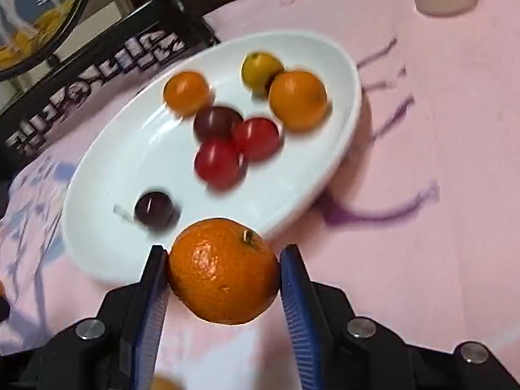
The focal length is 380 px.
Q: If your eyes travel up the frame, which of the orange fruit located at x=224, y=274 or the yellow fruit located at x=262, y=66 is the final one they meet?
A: the yellow fruit
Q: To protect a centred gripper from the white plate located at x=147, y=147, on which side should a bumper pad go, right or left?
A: left
